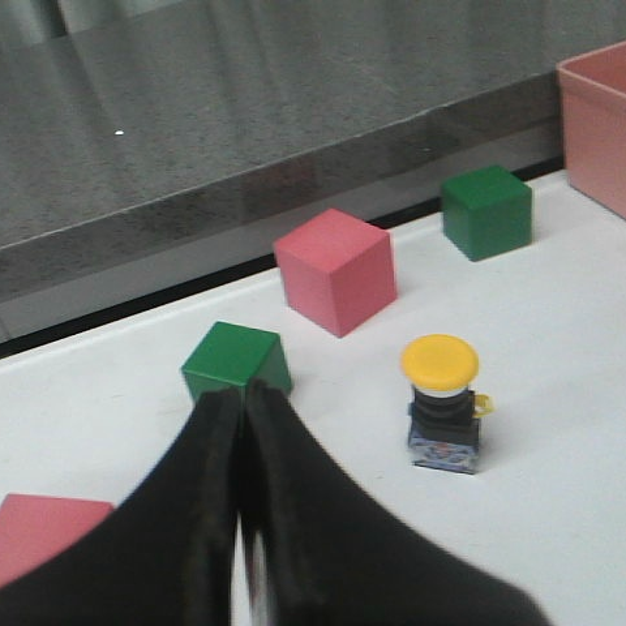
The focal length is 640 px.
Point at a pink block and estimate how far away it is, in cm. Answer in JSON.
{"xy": [333, 260], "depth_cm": 44.3}
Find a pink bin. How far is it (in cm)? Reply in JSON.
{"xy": [596, 110], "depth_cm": 47.5}
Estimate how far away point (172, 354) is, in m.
0.495
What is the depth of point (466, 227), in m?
0.489
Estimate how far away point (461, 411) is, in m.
0.337
